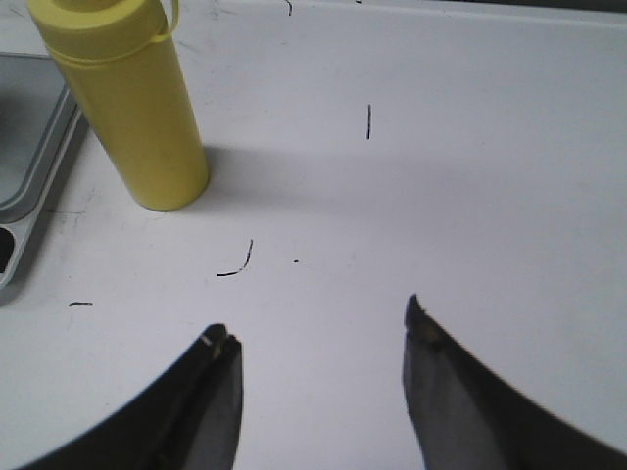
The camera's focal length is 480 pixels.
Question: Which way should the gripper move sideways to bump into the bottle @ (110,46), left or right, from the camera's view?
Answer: left

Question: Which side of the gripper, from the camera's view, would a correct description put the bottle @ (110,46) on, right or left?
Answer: left

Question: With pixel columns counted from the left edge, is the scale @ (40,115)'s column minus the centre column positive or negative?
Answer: negative

